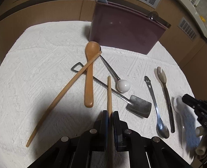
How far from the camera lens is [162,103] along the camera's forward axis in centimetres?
16.3

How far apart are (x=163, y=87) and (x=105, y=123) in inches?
7.15

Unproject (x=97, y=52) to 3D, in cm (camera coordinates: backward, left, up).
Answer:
(-18.3, 1.3, 6.6)

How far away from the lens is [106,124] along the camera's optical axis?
0.273 feet

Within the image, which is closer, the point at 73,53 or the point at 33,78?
the point at 33,78

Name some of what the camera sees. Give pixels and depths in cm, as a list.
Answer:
- dark handle [167,96]: 17.4 cm
- dark metal shovel-shaped spoon [139,106]: 14.2 cm
- white textured cloth [34,63]: 14.3 cm
- pale wooden chopstick [109,93]: 14.5 cm
- orange-brown wooden spoon [89,72]: 15.2 cm
- maroon plastic utensil holder [124,31]: 18.3 cm

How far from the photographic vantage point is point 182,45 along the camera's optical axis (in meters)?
0.445

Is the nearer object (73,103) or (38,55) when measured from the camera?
(73,103)

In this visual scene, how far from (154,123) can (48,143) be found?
0.170 metres

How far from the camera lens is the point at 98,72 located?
165mm

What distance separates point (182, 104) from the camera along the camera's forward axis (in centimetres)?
17.9

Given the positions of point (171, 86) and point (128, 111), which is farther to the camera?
point (171, 86)

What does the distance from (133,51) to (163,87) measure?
0.127 meters

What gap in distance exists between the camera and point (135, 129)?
0.122m

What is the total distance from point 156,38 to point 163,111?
0.610 ft

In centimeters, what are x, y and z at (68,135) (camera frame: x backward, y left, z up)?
(-9.9, 4.6, -6.5)

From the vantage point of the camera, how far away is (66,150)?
1.95 inches

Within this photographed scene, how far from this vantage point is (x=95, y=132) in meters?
0.071
